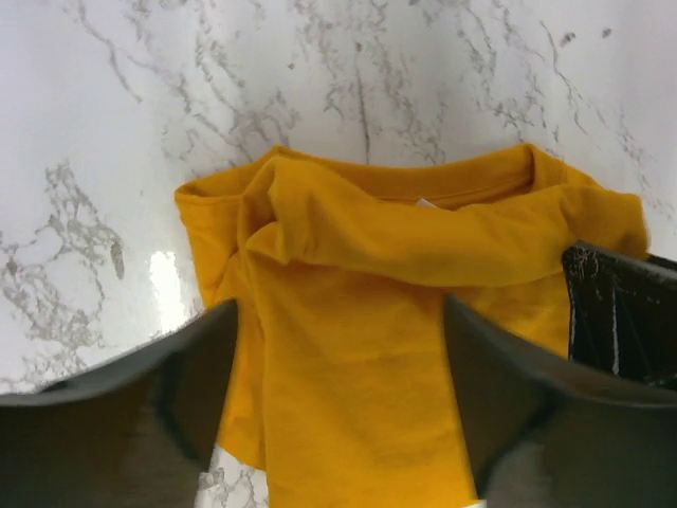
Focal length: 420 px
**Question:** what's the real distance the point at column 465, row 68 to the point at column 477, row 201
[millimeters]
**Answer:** 74 mm

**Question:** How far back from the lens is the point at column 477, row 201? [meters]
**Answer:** 0.234 m

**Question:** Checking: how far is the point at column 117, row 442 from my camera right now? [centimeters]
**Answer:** 6.8 cm

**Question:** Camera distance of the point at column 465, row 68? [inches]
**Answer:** 9.0 in

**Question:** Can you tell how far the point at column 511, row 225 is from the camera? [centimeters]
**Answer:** 19.2 cm

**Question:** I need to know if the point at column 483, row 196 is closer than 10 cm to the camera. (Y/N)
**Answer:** N

